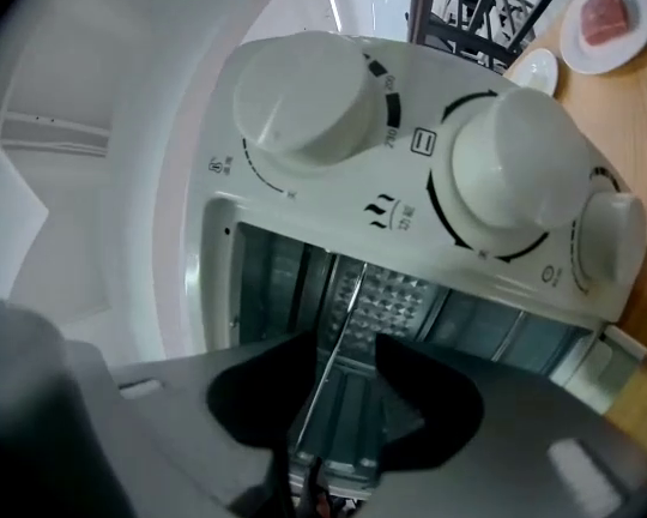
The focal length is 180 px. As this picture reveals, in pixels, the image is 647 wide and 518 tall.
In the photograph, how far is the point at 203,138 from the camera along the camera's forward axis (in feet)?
0.200

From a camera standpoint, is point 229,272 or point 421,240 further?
point 229,272

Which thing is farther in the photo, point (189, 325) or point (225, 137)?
point (189, 325)

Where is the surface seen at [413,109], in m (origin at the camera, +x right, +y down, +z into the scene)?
(0.025, -0.043, 0.039)

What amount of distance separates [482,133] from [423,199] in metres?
0.024

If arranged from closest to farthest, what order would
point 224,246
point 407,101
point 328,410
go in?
1. point 407,101
2. point 224,246
3. point 328,410

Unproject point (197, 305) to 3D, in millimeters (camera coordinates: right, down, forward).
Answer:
(-67, 25, 87)

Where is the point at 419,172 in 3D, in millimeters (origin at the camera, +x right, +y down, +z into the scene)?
(26, -24, 42)

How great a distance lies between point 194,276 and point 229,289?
0.019 m

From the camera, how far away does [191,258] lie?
0.079m

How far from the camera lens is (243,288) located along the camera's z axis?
0.323 ft

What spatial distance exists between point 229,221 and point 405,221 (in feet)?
0.230

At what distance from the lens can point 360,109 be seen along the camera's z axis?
38 millimetres

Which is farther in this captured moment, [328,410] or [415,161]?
[328,410]

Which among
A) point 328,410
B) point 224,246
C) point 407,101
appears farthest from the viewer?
point 328,410

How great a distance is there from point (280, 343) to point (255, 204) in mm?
59

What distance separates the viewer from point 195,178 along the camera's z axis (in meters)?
0.067

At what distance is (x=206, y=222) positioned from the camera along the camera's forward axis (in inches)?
2.84

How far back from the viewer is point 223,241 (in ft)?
0.257

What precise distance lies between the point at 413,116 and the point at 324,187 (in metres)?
0.035

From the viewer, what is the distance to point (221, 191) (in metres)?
0.065

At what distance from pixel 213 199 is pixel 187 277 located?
4.5 centimetres

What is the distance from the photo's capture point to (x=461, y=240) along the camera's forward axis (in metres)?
0.045
